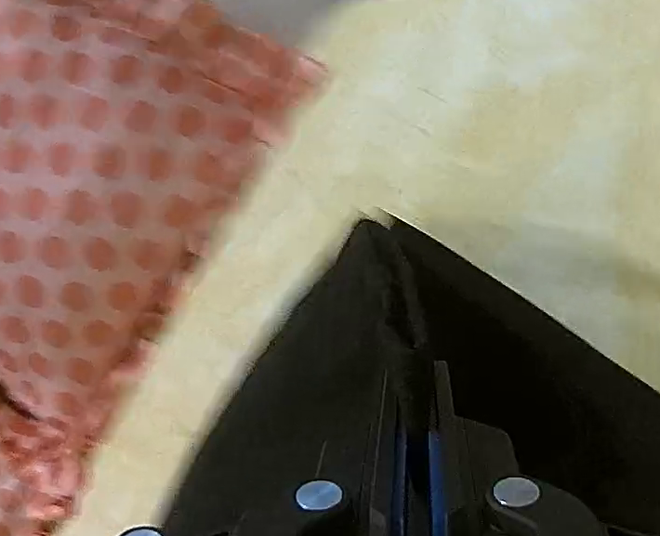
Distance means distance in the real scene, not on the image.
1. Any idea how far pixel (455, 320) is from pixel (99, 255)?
The distance separating pixel (455, 320) and pixel (99, 255) is roughly 13.8 inches.
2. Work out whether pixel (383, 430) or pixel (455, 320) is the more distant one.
Of pixel (383, 430) and pixel (455, 320), the more distant from the viewpoint is pixel (455, 320).
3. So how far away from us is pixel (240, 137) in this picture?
Along the camera's viewing axis, pixel (240, 137) is 17.9 inches out.
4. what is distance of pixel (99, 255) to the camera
The camera sees pixel (99, 255) at a depth of 17.3 inches.
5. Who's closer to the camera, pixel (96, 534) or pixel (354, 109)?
In this photo, of pixel (96, 534) and pixel (354, 109), the one closer to the camera is pixel (354, 109).
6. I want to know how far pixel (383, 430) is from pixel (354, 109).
Taking depth into account, pixel (383, 430) and pixel (354, 109) are 10.6 inches apart.
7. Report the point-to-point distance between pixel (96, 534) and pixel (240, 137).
The Euclidean distance from pixel (96, 534) to pixel (240, 137) measures 13.5 inches.
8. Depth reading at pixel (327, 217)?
The depth of pixel (327, 217) is 11.9 inches.
